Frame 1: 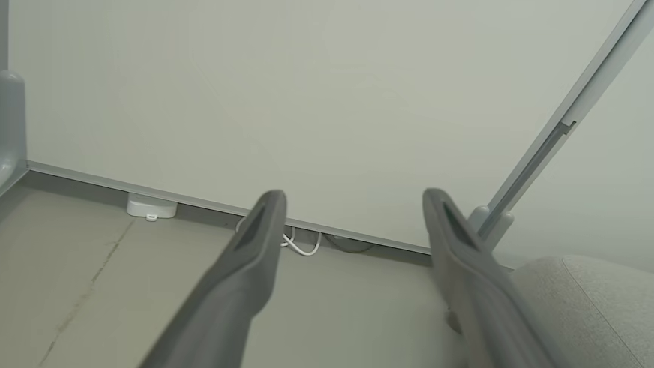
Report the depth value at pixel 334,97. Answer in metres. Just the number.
0.674

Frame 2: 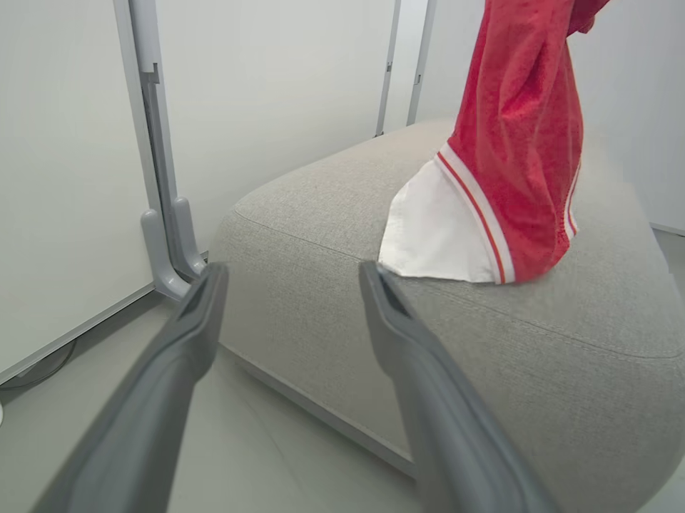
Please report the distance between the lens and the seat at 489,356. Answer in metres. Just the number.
0.326

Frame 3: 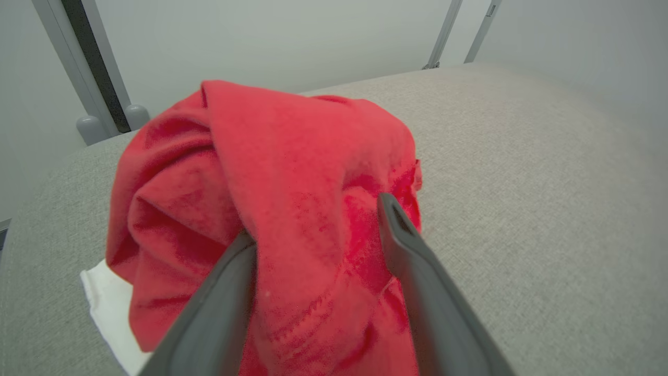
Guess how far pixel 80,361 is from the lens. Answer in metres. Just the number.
0.124

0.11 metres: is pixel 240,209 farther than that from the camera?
No

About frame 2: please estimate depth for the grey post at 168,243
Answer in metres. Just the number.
0.730

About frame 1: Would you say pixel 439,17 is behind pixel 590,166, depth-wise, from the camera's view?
No

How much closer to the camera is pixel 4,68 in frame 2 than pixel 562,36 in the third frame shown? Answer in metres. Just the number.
0.327

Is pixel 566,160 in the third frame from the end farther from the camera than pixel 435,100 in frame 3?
Yes

